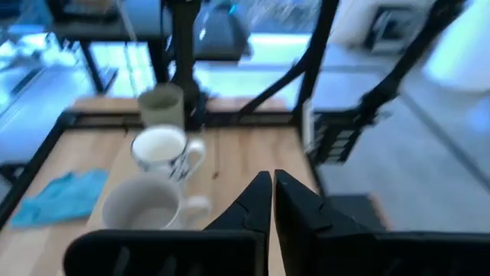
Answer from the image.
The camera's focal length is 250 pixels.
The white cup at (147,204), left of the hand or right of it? left
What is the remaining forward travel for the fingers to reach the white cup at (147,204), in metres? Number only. 0.232
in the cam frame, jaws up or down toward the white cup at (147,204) down
